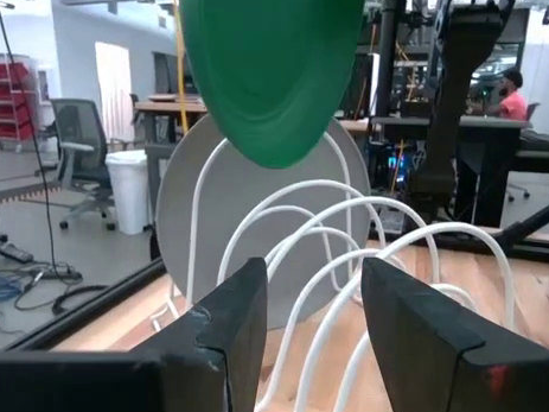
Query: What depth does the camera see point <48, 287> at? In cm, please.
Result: roughly 218.4 cm
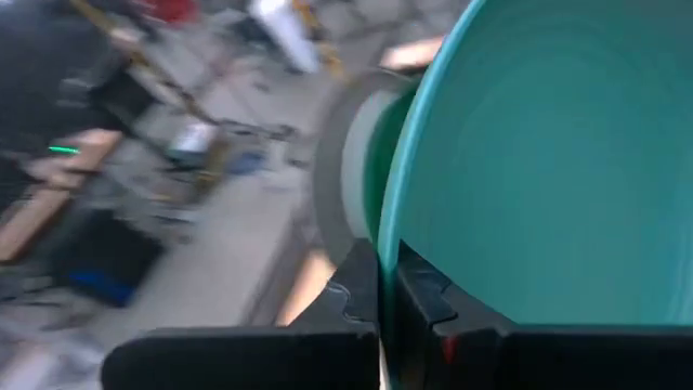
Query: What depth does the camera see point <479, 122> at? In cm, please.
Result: roughly 12.2 cm
